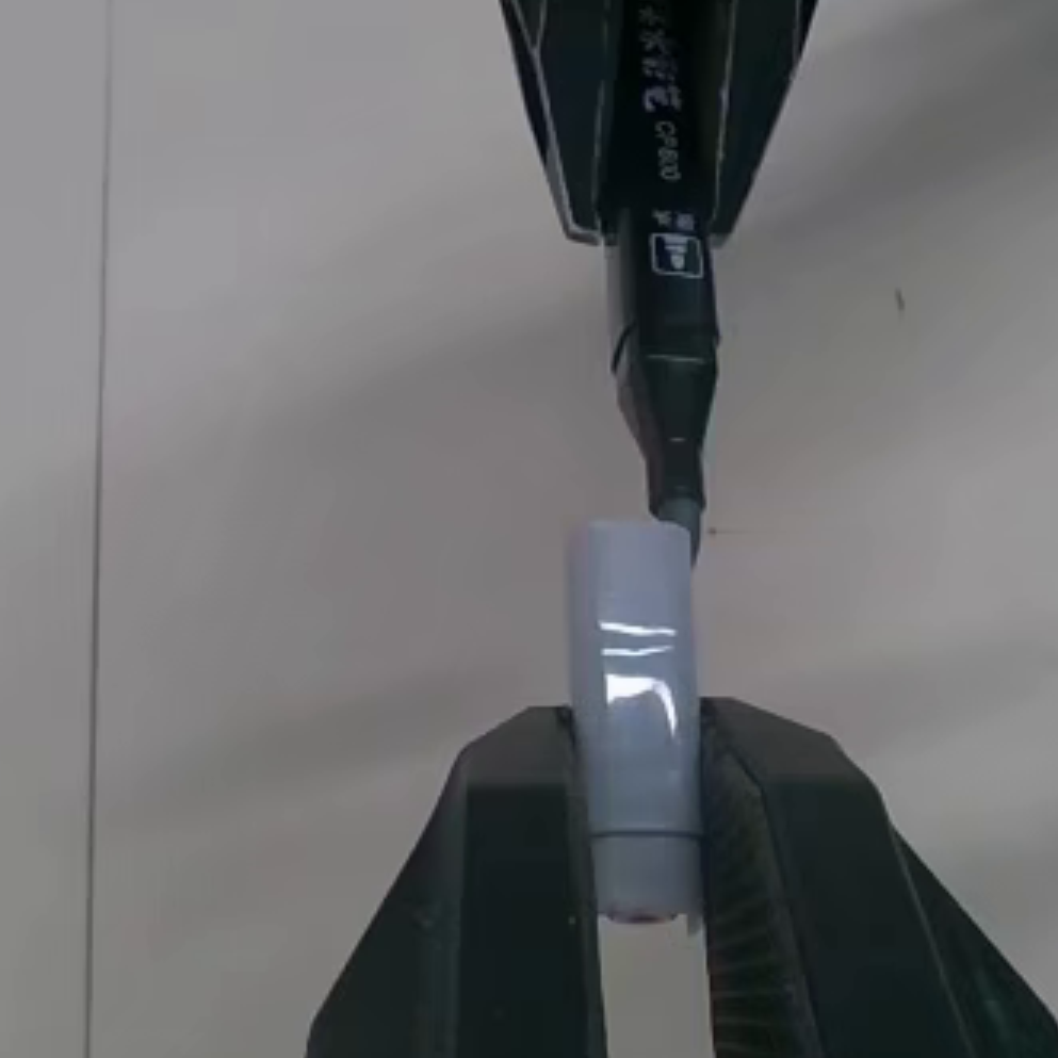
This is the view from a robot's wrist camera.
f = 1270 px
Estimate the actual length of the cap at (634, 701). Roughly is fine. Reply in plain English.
Roughly 3 centimeters.
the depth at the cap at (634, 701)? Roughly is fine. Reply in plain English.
Around 10 centimeters.
